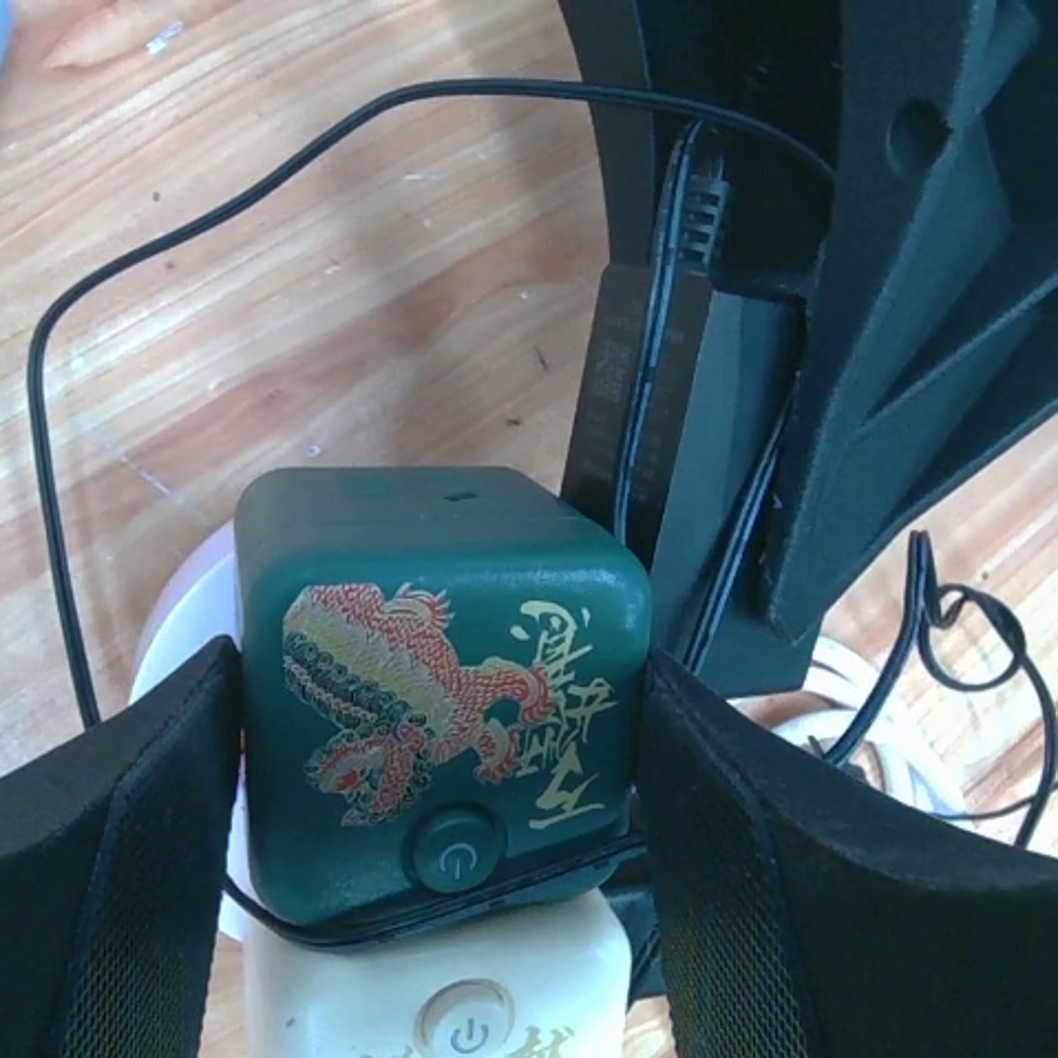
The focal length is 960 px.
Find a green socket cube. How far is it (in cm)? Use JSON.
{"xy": [442, 601], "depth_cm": 12.5}
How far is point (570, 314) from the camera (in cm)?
25.0
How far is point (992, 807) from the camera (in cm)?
28.2
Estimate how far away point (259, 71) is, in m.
0.229
